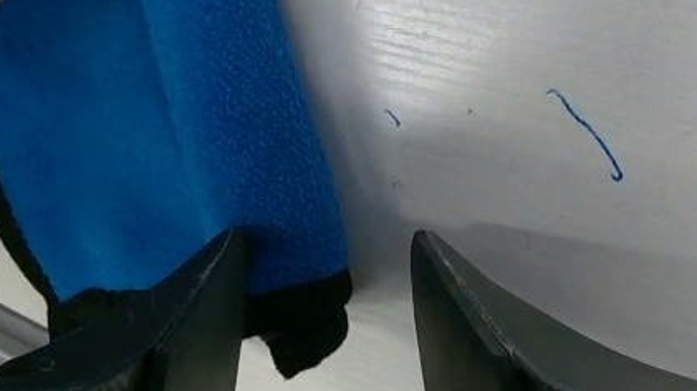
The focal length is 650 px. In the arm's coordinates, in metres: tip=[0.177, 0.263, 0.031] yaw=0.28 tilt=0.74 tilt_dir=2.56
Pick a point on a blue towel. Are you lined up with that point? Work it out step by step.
Blue towel: at (124, 100)
Going straight down, the gripper lands at: (345, 233)
Error right in the image ≈ -0.066 m
Error up in the image ≈ 0.025 m
Image right, in the arm's axes = (cos(yaw), sin(yaw)) = (cos(0.28), sin(0.28)) = (0.961, 0.276)
Image up, in the arm's axes = (-sin(yaw), cos(yaw)) = (-0.276, 0.961)
Move = error right × image right + error up × image up = -0.066 × (0.961, 0.276) + 0.025 × (-0.276, 0.961) = (-0.070, 0.006) m
Goal = tip + move = (0.177, 0.263) + (-0.070, 0.006) = (0.107, 0.269) m
Distance to move = √((-0.070)² + 0.006²) = 0.070 m
Lined up (within 0.02 m)? 0.070 ≥ 0.02, so no
